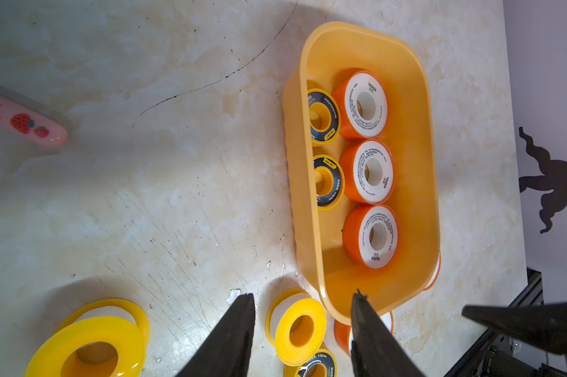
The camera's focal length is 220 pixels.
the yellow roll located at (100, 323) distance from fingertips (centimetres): 13.2
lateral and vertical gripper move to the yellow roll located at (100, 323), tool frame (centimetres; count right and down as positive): (-12.3, 4.4)
